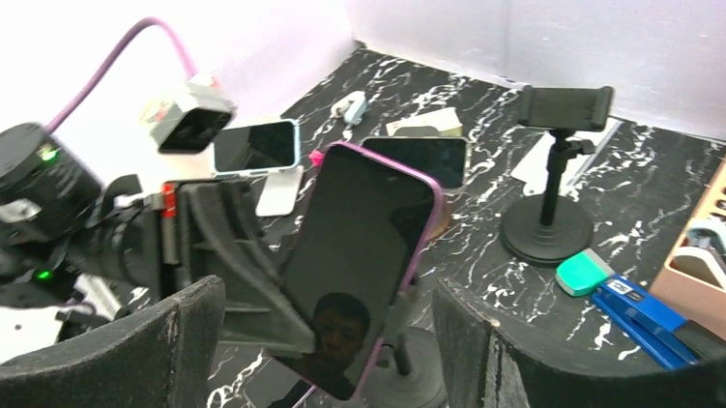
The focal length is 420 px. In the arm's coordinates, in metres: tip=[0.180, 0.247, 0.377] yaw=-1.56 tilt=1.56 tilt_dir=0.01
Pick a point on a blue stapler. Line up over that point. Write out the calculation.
Blue stapler: pixel (676, 340)
Going straight down, the gripper lands: below the image
Gap right in the image ~ 0.243 m
Gap up in the image ~ 0.088 m
Image right, in the arm's axes = (cos(yaw), sin(yaw)) = (cos(-1.56), sin(-1.56)) = (0.011, -1.000)
Image up, in the arm's axes = (-sin(yaw), cos(yaw)) = (1.000, 0.011)
Move = gap right * image right + gap up * image up = 0.243 * (0.011, -1.000) + 0.088 * (1.000, 0.011) = (0.091, -0.242) m
Goal = tip + move = (0.180, 0.247) + (0.091, -0.242) = (0.271, 0.005) m
Distance to move = sqrt(0.091**2 + (-0.242)**2) = 0.259 m
Lined up already (within 0.02 m)? 0.259 >= 0.02, so no
